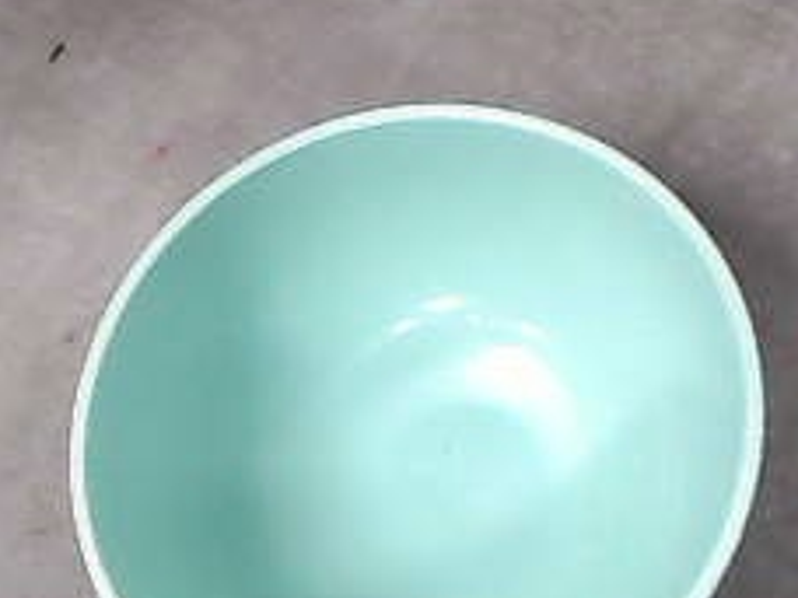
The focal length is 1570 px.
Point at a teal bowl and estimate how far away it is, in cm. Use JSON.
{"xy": [414, 442], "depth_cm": 32.5}
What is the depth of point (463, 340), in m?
0.32
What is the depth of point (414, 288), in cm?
32.3
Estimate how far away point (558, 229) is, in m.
0.30
